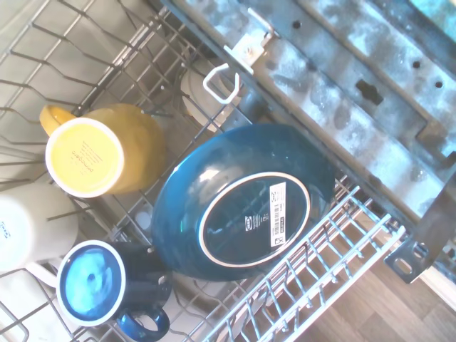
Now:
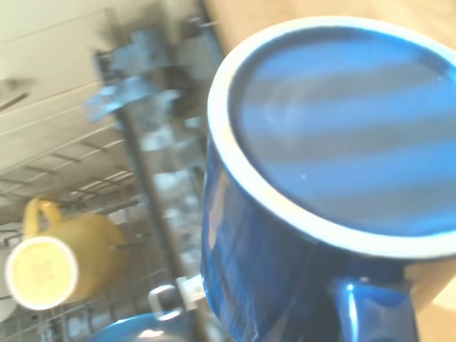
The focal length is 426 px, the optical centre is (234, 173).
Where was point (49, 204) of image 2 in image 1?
[60, 111]
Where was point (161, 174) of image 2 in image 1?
out of view
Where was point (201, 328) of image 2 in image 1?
[270, 89]
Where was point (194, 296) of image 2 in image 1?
[249, 57]
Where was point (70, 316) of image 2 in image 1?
[135, 213]
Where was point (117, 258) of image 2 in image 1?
[153, 133]
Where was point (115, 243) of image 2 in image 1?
[143, 119]
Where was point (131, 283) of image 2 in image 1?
[178, 156]
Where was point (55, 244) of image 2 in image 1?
[84, 123]
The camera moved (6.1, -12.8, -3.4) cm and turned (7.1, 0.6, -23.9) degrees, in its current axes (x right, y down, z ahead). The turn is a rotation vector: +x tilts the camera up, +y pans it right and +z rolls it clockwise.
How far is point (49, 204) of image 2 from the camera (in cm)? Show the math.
Same point in image 1: (60, 111)
Lens distortion: small
With the camera's turn undone = (60, 111) rotated by (-7.1, -0.6, 23.9) degrees = (87, 98)
Disparity in y = 98 - 204 = -106 px
Pixels from centre = 98 - 173 = -75 px
Depth = (focal length * move down - pixels from centre * move ahead) / disparity = (426 * (-12.8) - (-75) * (-3.4)) / (-106) = (-5452.8 - 255) / (-106) = -5707.8 / (-106) = 53.8 cm
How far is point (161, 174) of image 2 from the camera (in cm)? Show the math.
Same point in image 1: out of view, so can't triangulate
Depth: about 34.6 cm
